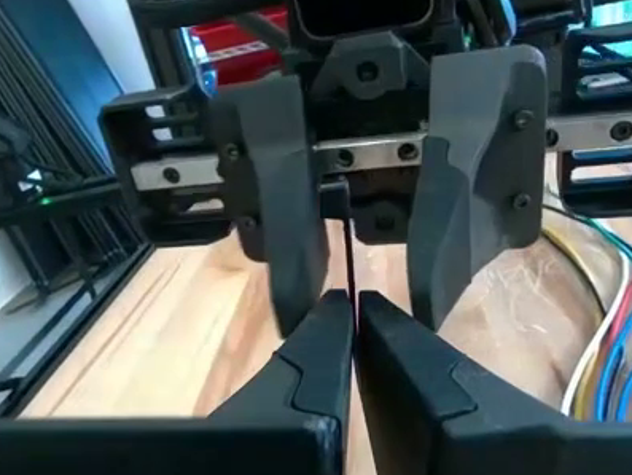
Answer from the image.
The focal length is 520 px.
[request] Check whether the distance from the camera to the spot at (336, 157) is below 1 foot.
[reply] yes
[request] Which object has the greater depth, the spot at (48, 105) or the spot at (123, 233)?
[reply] the spot at (123, 233)
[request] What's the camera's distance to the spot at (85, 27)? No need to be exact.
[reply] approx. 9 feet
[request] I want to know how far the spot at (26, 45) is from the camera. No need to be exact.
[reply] approx. 7 feet
